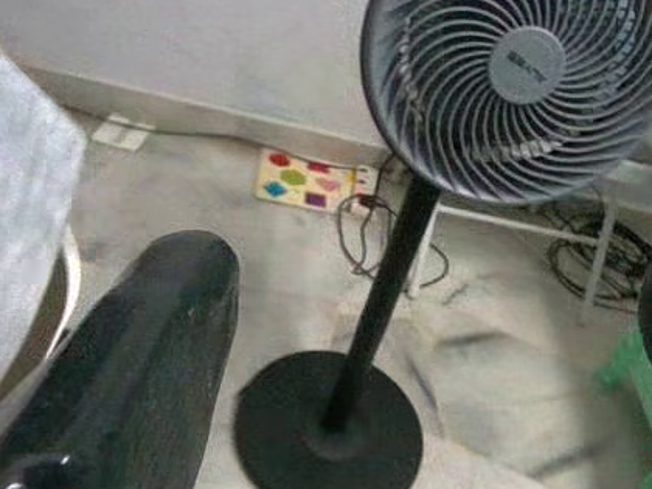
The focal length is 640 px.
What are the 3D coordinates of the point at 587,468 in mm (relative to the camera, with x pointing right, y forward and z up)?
(443, 1029, -382)

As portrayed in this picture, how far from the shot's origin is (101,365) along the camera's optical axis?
0.216 ft

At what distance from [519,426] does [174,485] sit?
1079 mm

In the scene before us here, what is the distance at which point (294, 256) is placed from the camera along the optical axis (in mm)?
1233

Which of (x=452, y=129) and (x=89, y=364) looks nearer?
(x=89, y=364)

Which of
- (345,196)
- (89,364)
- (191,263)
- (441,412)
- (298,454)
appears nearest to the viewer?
(89,364)

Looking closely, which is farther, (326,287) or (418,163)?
(326,287)

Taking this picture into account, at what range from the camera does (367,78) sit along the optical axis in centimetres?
51.0

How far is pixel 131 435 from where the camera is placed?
0.064 meters

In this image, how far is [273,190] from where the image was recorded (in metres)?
1.365

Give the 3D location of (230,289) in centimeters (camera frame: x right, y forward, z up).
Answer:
(-1.4, 9.6, -0.7)

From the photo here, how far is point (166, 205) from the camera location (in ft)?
4.104

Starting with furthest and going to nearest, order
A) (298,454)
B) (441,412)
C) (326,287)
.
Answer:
(326,287) → (441,412) → (298,454)

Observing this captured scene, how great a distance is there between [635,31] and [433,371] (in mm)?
742

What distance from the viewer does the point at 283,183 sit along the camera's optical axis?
1393 millimetres

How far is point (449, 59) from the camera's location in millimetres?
496

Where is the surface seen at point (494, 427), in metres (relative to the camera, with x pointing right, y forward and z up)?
(0.284, 1.042, -0.311)

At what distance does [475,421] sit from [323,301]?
342 mm

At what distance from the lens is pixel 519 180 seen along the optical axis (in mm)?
538

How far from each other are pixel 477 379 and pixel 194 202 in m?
0.643

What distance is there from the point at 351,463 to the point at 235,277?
2.865ft

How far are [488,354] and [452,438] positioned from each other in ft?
0.706

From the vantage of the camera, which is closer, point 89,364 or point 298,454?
point 89,364
